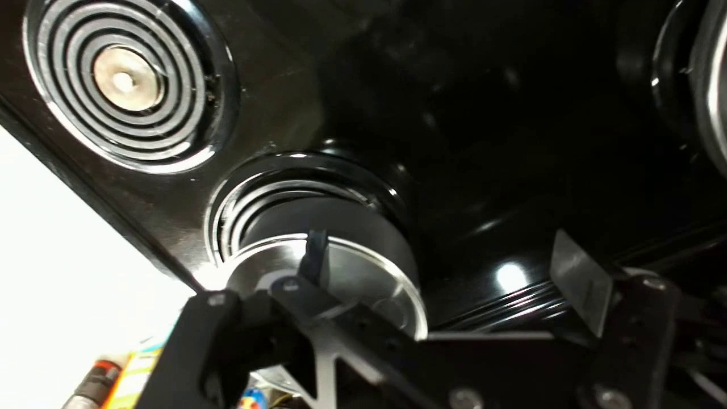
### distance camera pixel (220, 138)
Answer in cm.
Around 39.7 cm.

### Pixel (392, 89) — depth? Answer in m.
I'd estimate 0.364 m.

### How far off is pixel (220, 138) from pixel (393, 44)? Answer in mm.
Around 183 mm, point to point.

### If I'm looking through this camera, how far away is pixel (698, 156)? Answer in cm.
It's 37.6 cm away.

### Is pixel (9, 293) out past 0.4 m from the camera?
Yes

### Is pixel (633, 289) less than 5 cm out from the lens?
No

